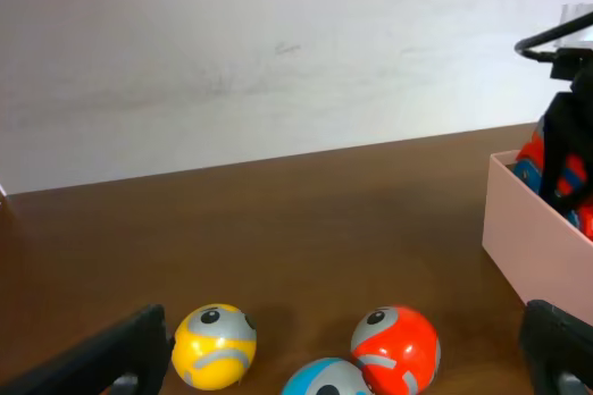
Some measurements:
lateral offset of the orange-red ball at column 394, row 344 from the gripper fingers?
[a] left: 2.8 cm
[b] right: 2.8 cm
Answer:
b
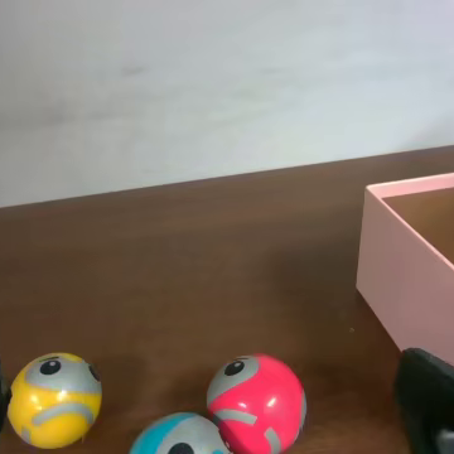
lateral offset of the blue ball at column 182, row 434 from the gripper fingers, in cm?
Answer:
left: 1.1 cm
